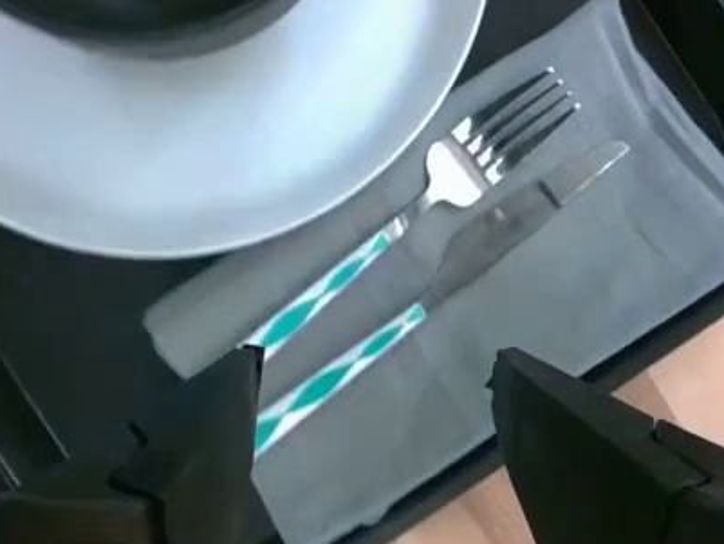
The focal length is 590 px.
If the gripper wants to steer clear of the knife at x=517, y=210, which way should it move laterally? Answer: Left
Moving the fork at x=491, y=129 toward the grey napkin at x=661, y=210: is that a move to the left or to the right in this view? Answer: Right
